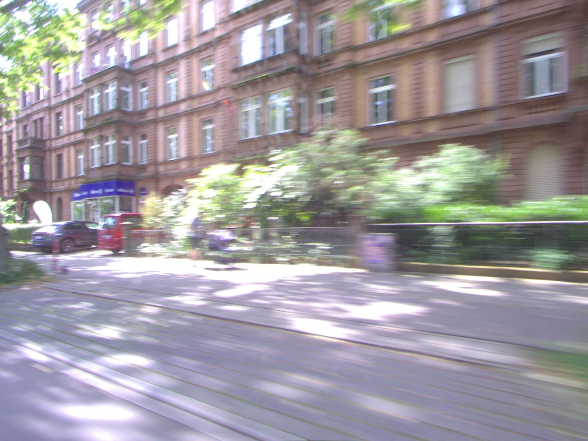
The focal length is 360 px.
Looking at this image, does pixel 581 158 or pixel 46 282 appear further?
pixel 581 158

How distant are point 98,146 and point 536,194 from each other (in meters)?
28.7

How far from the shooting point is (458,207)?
9420 millimetres

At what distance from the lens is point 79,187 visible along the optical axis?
32.4 metres

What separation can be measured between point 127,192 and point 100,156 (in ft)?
12.0

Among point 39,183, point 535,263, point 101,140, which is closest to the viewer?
point 535,263

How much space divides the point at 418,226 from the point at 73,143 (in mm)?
32754

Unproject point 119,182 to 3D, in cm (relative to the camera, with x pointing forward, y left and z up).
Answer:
(2612, 1215, 254)

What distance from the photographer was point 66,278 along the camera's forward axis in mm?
10318

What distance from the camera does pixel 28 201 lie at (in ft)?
119

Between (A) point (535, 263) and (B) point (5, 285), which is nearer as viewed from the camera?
(A) point (535, 263)

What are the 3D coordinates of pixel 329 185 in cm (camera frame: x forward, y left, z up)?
(1150, -116, 108)

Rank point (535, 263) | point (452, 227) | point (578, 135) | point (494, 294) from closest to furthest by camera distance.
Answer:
point (494, 294)
point (535, 263)
point (452, 227)
point (578, 135)

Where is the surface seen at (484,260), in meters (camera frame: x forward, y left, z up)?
(8.63, -4.71, -0.95)

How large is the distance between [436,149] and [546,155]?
3.95 metres

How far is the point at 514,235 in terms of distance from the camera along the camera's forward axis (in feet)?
27.2

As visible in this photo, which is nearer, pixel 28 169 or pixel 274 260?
pixel 274 260

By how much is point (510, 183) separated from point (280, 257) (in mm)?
8969

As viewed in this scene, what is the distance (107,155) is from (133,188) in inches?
131

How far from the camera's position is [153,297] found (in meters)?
7.41

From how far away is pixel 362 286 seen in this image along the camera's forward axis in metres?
7.90

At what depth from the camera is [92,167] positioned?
28286 millimetres

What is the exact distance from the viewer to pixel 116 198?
28278 mm
